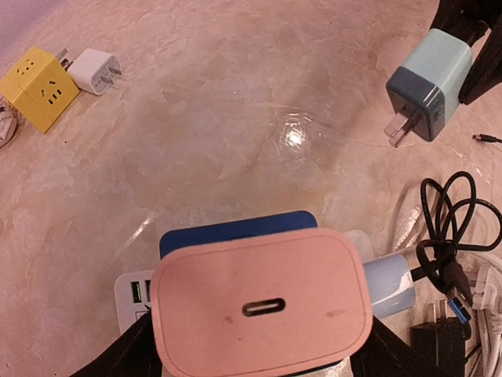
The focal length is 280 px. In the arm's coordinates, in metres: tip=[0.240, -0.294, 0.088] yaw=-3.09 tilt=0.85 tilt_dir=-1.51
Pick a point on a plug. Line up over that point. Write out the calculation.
Plug: at (95, 70)
Spot straight below the gripper: (255, 326)
Gap right in the picture ≈ -0.146 m
Gap up in the picture ≈ 0.199 m
Picture right, in the arm's axes = (cos(yaw), sin(yaw)) = (cos(-3.09), sin(-3.09)) = (-0.999, -0.052)
Picture up, in the arm's axes = (-sin(yaw), cos(yaw)) = (0.052, -0.999)
Move = gap right · picture right + gap up · picture up = -0.146 · (-0.999, -0.052) + 0.199 · (0.052, -0.999) = (0.156, -0.191) m
New position = tip + move = (0.240, -0.294) + (0.156, -0.191) = (0.396, -0.485) m
Distance to move = √(0.156² + (-0.191)²) = 0.247 m
Lined up to begin with (within 0.02 m)? 0.247 ≥ 0.02, so no
